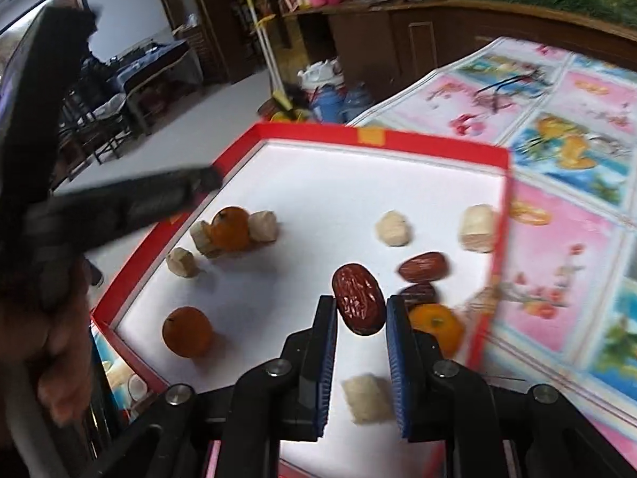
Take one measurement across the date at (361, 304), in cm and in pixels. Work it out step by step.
Physical span: about 2.7 cm
Edges: (344, 265), (374, 333)
Span in the image = sqrt((374 - 344)^2 + (333 - 265)^2) = 74 px
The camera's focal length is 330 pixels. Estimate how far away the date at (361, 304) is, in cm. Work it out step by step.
Distance from the camera = focal length * physical span / span in the image = 330 * 2.7 / 74 = 12.0 cm
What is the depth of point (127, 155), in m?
2.590
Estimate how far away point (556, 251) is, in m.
0.201
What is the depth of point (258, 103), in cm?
256.3
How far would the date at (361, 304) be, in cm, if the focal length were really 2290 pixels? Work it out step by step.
Distance from the camera = focal length * physical span / span in the image = 2290 * 2.7 / 74 = 83.6 cm
